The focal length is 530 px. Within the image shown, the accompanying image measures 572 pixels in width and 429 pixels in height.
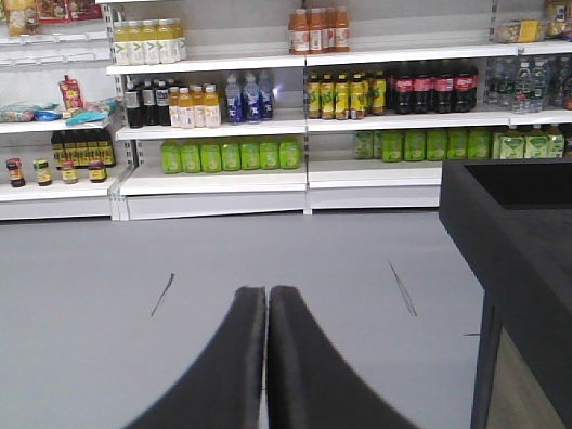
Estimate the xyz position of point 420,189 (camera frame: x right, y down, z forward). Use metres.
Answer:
(0.610, -0.117, 2.460)

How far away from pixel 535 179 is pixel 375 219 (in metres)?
1.613

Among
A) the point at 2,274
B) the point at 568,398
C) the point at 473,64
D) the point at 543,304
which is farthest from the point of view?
the point at 473,64

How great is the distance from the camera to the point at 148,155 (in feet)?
9.293

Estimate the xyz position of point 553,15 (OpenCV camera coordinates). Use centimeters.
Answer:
(117.9, -88.2, 240.3)

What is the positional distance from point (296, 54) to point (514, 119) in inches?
39.22

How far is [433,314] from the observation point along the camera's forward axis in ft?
5.765

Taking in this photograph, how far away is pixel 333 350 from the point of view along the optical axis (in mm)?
89

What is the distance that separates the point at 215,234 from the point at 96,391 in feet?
3.216

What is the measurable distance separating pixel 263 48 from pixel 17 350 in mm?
1694

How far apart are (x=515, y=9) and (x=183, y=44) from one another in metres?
1.535

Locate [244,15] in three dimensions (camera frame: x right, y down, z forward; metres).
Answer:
(-0.199, -0.946, 2.515)

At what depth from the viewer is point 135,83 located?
2.466 m

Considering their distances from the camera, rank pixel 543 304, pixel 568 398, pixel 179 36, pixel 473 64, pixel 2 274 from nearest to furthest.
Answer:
pixel 568 398, pixel 543 304, pixel 2 274, pixel 179 36, pixel 473 64

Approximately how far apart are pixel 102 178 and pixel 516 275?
2.300 meters

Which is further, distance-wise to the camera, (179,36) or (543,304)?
(179,36)

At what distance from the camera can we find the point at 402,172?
2532mm

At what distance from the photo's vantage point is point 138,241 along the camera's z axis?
7.620ft

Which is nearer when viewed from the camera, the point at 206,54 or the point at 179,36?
the point at 179,36

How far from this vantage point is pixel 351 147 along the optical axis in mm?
2769

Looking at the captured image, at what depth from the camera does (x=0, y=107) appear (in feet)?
8.890

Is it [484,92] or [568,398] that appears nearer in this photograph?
[568,398]

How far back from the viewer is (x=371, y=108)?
249.6cm
